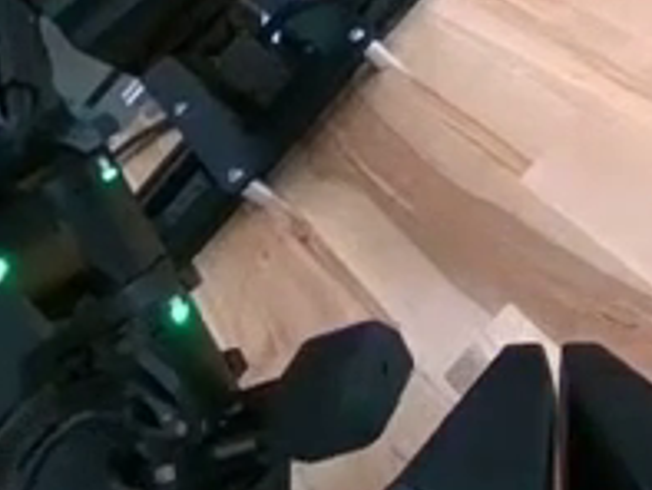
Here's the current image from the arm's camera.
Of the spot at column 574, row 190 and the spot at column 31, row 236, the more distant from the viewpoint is the spot at column 574, row 190.
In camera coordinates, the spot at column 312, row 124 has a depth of 64.0 cm.
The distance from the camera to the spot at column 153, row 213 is 68.9 cm.
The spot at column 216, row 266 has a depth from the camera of 64.2 cm.
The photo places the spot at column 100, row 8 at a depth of 54.9 cm.
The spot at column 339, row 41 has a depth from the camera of 63.0 cm.
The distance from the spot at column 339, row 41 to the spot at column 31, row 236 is 34.3 cm.
